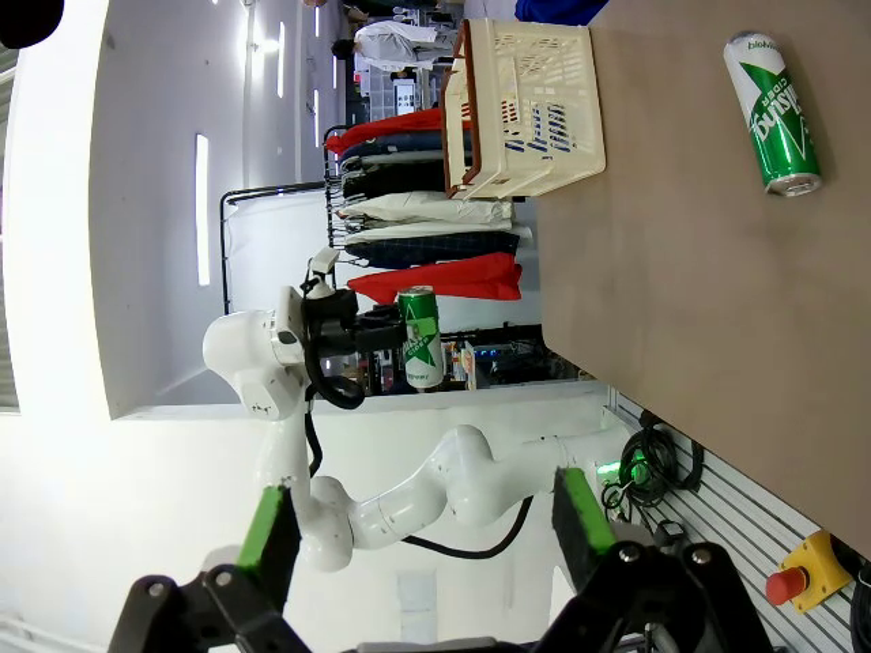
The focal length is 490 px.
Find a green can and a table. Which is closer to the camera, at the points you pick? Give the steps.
Green can: at (419, 339), depth: about 62.8 cm
Table: at (708, 272), depth: about 46.8 cm
Compare the depths: 46.8 < 62.8
Answer: table
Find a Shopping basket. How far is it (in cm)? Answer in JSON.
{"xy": [524, 102], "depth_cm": 66.6}
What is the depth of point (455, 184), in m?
0.943
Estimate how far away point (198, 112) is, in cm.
316.6
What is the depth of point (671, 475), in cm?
78.3
